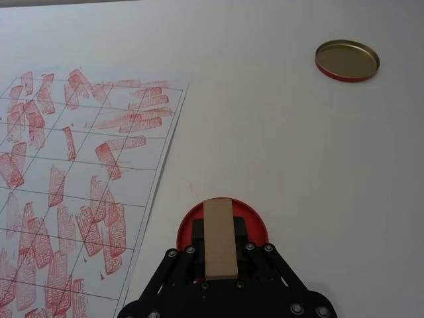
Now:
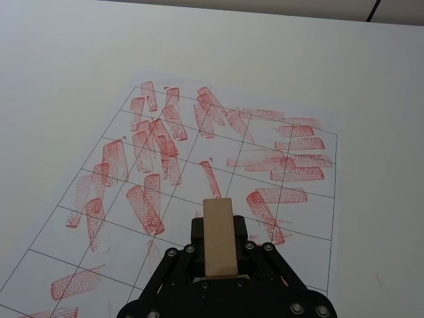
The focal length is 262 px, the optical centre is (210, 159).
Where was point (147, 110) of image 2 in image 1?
[23, 95]
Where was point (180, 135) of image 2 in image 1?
[49, 110]
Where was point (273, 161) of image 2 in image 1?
[124, 118]
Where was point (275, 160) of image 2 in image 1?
[126, 117]
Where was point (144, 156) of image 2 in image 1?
[15, 130]
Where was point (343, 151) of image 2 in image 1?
[185, 102]
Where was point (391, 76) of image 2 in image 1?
[240, 37]
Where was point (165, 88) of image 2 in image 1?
[42, 75]
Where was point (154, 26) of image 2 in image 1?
[40, 27]
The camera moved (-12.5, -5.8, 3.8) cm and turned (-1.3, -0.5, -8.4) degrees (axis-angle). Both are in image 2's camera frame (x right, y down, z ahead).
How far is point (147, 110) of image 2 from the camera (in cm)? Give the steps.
In image 1: (23, 95)
Lens distortion: small
With the camera's turn undone = (23, 95) rotated by (1.3, 0.5, 8.4) degrees = (37, 63)
Disparity in x = 37 - 147 = -110 px
Pixels from centre = 37 - 210 = -173 px
Depth = (focal length · move right - pixels from centre · move ahead) / disparity = (262 · (-12.5) - (-173) · 3.8) / (-110) = (-3275 - (-657.4)) / (-110) = -2617.6 / (-110) = 23.8 cm
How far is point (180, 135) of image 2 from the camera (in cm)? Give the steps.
In image 1: (49, 110)
Lens distortion: small
With the camera's turn undone = (49, 110) rotated by (1.3, 0.5, 8.4) degrees = (61, 81)
Disparity in x = 61 - 180 = -119 px
Pixels from centre = 61 - 210 = -149 px
Depth = (focal length · move right - pixels from centre · move ahead) / disparity = (262 · (-12.5) - (-149) · 3.8) / (-119) = (-3275 - (-566.2)) / (-119) = -2708.8 / (-119) = 22.8 cm
